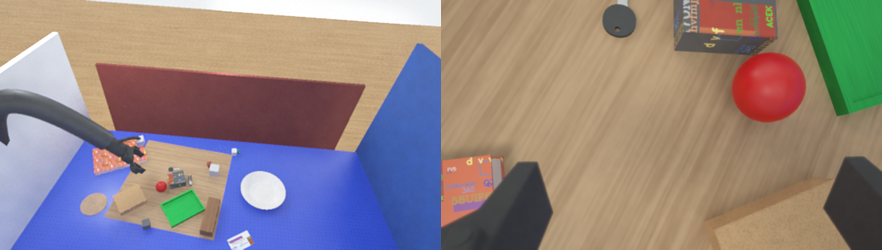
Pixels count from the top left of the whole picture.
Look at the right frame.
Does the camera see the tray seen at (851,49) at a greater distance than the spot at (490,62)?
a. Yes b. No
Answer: a
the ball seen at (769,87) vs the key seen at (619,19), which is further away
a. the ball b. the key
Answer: b
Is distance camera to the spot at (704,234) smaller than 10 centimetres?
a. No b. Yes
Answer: a
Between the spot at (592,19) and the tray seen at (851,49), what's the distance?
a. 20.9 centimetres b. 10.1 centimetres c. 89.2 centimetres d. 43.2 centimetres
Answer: a
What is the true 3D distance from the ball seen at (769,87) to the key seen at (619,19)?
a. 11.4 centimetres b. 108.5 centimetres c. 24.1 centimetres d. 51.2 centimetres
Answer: a
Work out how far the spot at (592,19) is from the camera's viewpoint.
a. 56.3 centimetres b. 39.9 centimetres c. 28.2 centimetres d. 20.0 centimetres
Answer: d
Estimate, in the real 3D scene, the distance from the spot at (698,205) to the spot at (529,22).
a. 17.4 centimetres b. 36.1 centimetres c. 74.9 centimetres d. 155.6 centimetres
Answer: a
